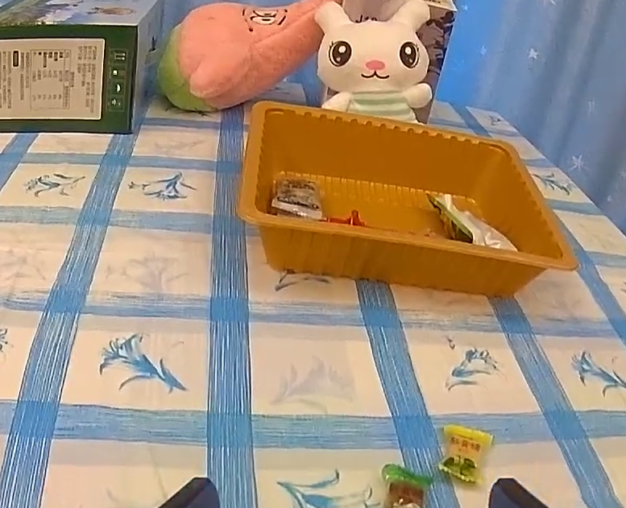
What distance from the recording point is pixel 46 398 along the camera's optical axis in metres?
0.34

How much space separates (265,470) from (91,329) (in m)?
0.16

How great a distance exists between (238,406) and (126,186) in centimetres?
28.2

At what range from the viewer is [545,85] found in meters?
0.91

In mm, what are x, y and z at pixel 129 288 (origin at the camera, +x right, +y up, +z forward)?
(-137, -23, 435)

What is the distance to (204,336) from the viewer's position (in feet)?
1.33

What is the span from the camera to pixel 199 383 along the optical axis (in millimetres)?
370

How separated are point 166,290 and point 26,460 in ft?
0.57

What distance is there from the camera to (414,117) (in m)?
0.67

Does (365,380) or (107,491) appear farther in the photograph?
(365,380)

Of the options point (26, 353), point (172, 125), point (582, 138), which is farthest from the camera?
point (582, 138)

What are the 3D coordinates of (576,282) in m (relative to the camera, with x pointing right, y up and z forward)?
(0.255, -0.023, 0.545)

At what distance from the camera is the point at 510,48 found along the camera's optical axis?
908 mm

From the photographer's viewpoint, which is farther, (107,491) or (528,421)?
(528,421)

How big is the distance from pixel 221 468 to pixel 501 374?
0.22 meters

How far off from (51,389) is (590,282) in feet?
1.60

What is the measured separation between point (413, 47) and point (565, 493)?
1.595 ft

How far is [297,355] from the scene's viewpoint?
40.7cm

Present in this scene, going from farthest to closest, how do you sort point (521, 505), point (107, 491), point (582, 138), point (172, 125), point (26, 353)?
1. point (582, 138)
2. point (172, 125)
3. point (26, 353)
4. point (107, 491)
5. point (521, 505)

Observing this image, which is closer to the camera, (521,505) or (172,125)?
(521,505)

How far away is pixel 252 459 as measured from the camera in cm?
32.8

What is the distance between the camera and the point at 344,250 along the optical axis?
0.46m

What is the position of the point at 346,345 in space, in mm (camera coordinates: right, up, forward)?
(23, -65, 421)
